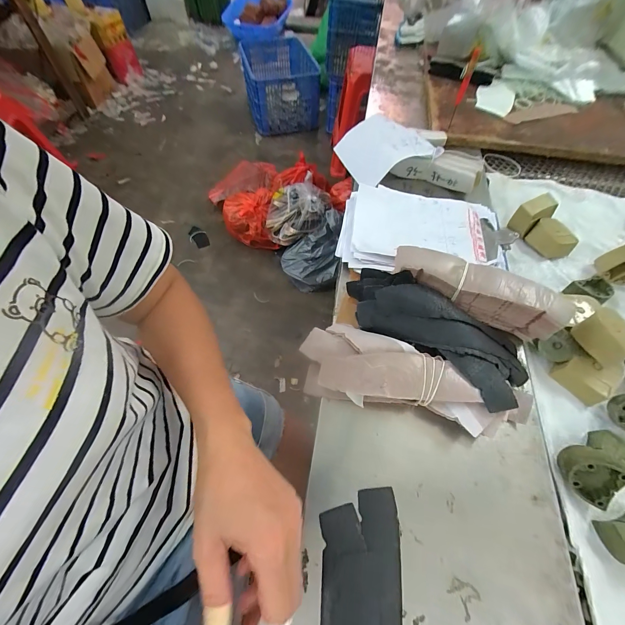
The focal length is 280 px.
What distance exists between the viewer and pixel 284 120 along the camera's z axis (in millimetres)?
1921

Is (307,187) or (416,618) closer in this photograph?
(416,618)

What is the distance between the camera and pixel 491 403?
277 mm

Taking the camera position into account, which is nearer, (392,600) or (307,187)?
(392,600)

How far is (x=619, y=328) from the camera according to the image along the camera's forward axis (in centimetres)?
30.6

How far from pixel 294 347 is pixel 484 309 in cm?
82.5

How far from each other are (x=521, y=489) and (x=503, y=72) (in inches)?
34.02

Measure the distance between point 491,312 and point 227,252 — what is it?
124.0 cm

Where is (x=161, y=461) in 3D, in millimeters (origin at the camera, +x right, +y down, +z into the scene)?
(-146, 144, 274)

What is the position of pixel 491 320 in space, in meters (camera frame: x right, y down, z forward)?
(0.213, 0.010, 0.337)

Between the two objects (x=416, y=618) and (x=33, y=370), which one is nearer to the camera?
(x=33, y=370)

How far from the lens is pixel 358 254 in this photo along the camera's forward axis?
38.7 cm

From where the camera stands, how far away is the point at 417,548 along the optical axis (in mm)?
246

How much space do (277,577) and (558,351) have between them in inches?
14.76

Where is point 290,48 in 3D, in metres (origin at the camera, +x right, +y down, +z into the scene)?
(-0.146, -1.737, 1.858)

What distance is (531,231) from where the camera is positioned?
0.447m

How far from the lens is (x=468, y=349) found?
0.964ft

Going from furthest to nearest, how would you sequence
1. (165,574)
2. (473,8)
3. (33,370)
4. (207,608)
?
(473,8) → (165,574) → (207,608) → (33,370)

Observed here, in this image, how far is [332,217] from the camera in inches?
46.79

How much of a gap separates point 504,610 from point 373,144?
59.9 cm

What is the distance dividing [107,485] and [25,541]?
64mm

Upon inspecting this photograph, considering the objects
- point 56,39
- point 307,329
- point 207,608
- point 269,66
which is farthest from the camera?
point 269,66

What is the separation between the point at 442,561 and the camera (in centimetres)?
24.2
